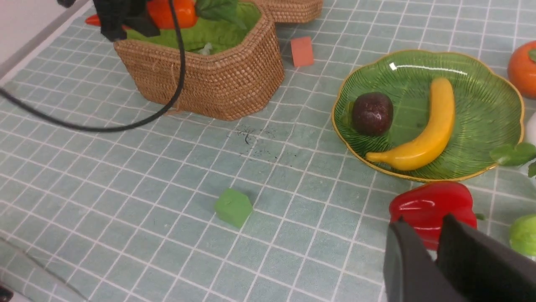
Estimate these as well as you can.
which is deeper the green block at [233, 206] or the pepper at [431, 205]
green block
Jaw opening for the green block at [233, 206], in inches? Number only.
2
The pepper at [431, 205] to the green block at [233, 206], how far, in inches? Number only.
9
